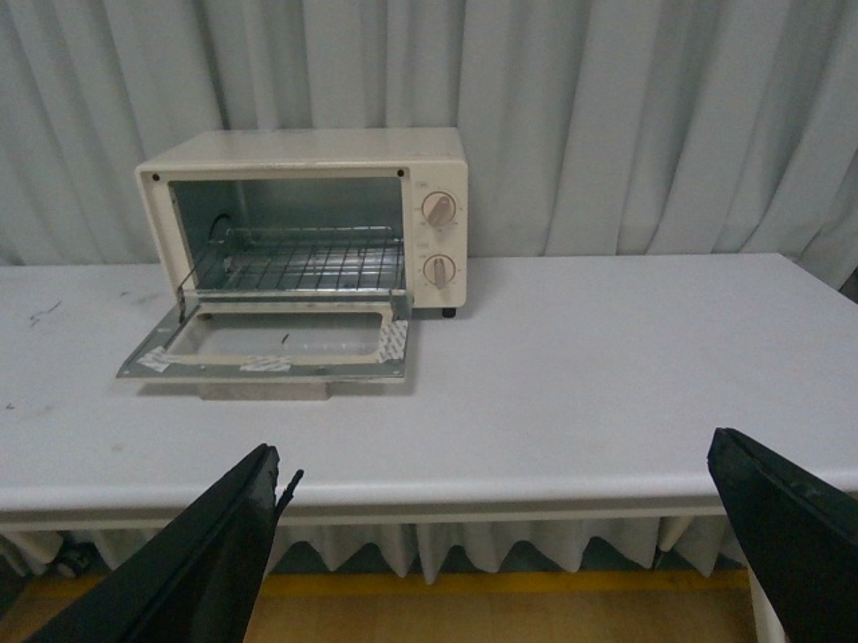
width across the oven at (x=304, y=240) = 35.1 cm
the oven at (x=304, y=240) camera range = 77.3 cm
